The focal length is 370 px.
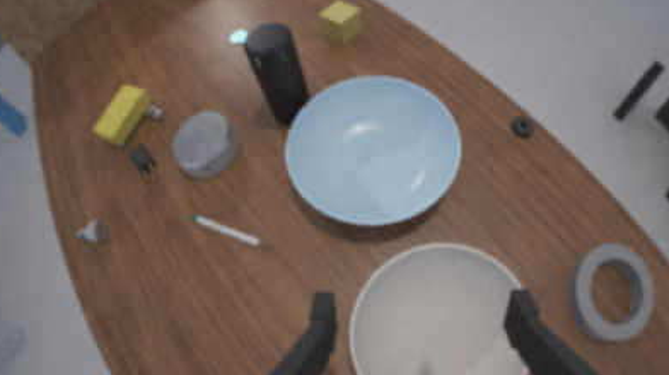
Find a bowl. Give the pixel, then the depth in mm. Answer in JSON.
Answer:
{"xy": [372, 150], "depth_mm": 436}

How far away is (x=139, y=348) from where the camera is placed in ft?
1.238

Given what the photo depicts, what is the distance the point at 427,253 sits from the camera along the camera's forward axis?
330mm

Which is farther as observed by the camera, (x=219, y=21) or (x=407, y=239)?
(x=219, y=21)

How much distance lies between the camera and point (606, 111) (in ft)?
4.785

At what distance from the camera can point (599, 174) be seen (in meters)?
1.326

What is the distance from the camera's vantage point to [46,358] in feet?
4.342

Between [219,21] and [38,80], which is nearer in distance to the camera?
[219,21]

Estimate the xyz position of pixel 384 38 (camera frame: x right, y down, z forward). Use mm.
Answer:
(70, -225, 524)

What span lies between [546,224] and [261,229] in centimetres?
32.8

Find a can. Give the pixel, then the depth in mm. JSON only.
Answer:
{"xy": [277, 70], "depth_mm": 379}

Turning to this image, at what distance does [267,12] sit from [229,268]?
17.09 inches

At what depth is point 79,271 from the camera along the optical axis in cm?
43.4

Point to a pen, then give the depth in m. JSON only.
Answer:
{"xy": [229, 230], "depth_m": 0.415}

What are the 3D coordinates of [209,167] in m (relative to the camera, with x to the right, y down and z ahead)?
(-0.154, -0.026, 0.439)

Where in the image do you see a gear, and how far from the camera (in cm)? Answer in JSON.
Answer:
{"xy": [523, 126], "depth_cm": 42.9}

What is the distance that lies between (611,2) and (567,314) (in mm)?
2644

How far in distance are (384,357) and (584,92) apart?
1806 millimetres

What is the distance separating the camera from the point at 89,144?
0.531m

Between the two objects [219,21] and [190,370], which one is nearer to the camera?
[190,370]

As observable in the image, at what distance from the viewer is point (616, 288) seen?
0.325m
